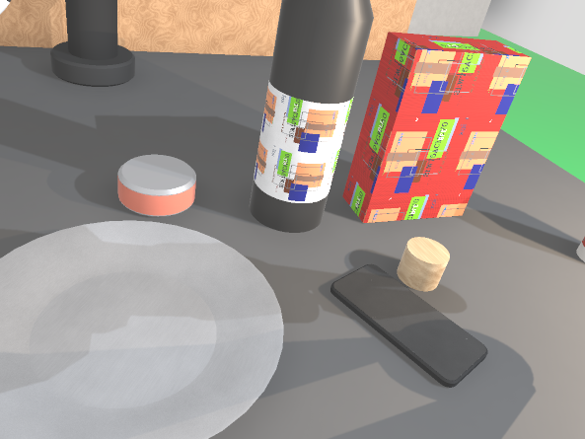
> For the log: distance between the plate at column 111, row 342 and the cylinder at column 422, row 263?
29.9 centimeters
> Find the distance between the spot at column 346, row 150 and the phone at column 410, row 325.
36.3 centimeters
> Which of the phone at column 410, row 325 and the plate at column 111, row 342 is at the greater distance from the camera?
The phone
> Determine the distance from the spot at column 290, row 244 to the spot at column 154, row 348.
20.1 centimeters
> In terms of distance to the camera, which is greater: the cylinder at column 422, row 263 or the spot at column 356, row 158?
The spot at column 356, row 158
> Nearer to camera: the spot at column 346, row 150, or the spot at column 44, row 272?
The spot at column 44, row 272
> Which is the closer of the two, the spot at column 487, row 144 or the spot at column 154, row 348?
The spot at column 154, row 348
